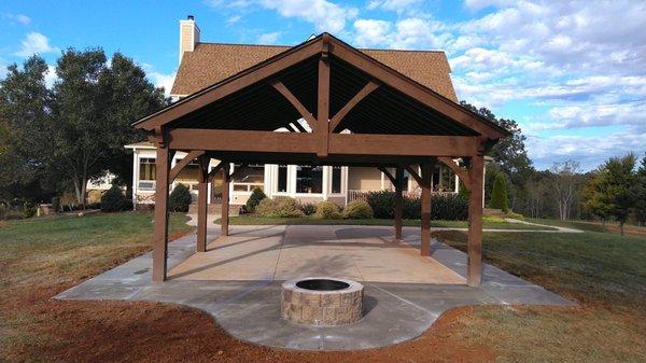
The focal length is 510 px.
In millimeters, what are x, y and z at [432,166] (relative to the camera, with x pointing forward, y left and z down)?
(11766, -2510, -346)

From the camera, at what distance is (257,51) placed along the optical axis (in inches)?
1261

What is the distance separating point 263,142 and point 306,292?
296 centimetres

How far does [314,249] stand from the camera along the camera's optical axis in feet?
41.9

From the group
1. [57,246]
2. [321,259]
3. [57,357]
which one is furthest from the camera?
[57,246]

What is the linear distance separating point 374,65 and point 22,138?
1131 inches

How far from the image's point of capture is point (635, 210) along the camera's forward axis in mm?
29125

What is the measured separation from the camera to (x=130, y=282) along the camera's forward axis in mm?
8414

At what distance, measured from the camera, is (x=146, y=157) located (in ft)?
93.8

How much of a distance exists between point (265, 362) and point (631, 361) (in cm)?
379

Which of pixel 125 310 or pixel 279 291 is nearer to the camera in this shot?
pixel 125 310

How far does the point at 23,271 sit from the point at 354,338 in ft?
23.3

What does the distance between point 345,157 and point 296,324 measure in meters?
6.13

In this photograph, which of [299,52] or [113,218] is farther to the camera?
[113,218]

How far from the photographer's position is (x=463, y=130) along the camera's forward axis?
29.6 feet

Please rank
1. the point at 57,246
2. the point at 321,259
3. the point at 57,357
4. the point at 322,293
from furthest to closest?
the point at 57,246
the point at 321,259
the point at 322,293
the point at 57,357

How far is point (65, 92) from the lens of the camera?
30.7m

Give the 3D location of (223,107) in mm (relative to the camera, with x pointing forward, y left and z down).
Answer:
(9430, 1834, -1368)

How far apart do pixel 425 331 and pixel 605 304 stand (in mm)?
3670

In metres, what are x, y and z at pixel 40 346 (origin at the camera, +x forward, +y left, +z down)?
(5.28, 2.91, 1.70)

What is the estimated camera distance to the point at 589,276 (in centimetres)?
1063

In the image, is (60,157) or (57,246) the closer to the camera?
(57,246)

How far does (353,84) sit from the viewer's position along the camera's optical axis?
31.8 feet
